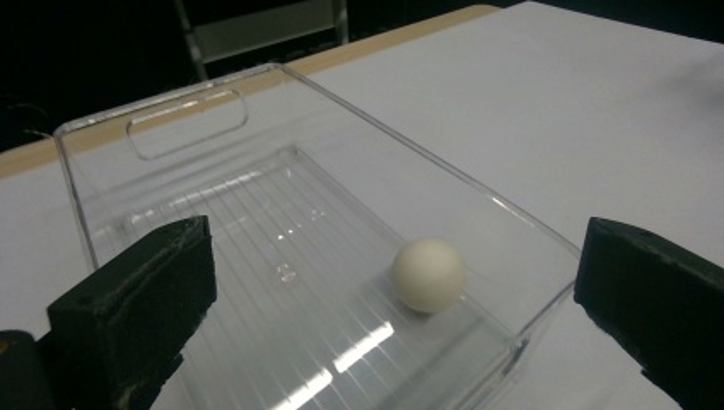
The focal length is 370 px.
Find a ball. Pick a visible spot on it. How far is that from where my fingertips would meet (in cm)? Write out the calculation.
Where the fingertips would meet: pixel (393, 229), depth ≈ 11.4 cm
Ball: pixel (429, 275), depth ≈ 19.0 cm
Ahead = object depth - fingertip depth = 19.0 - 11.4 = 7.6 cm
Right of the fingertips ≈ 2.5 cm
Down from the fingertips ≈ 2.9 cm
Straight-line distance = √(ahead² + right² + down²) = √(7.6² + 2.5² + 2.9²) = 8.5 cm
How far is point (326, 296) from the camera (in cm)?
22.9
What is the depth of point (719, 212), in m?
0.27
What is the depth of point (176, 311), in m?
0.07
